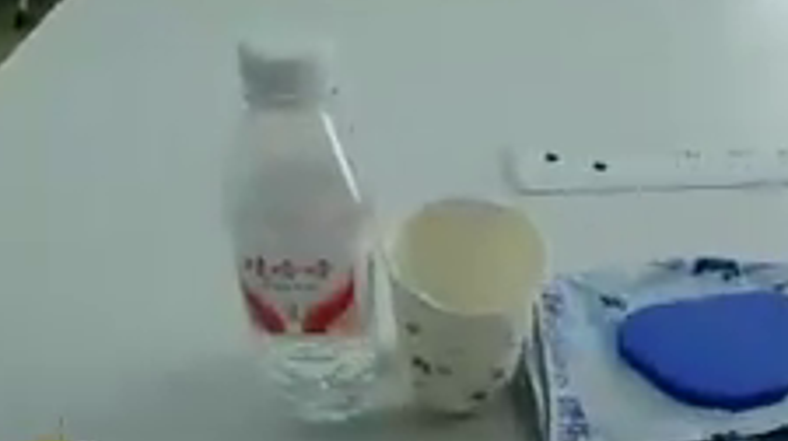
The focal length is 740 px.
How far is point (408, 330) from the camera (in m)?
0.291
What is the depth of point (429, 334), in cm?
28.2
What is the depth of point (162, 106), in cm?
53.4
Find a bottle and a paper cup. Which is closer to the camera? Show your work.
Bottle: pixel (292, 187), depth ≈ 24.5 cm
Paper cup: pixel (464, 257), depth ≈ 30.7 cm
Depths: 24.5 < 30.7
Closer to the camera: bottle
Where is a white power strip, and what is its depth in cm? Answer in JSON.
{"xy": [751, 166], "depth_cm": 50.7}
